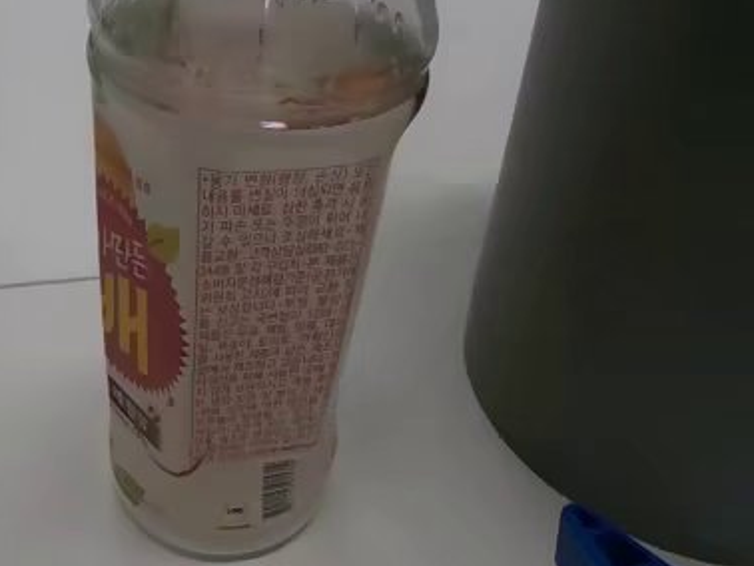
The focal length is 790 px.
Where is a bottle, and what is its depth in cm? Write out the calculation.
Position in the image: (258, 192)
Edges: (92, 116), (413, 116)
Size in pixels = 413 - 92 = 321 px
Actual size: about 6.1 cm
Distance from the camera = focal length * actual size / size in pixels = 790 * 6.1 / 321 = 15.0 cm
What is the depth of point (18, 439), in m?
0.250
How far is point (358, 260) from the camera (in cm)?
16.7
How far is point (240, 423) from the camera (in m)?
0.189
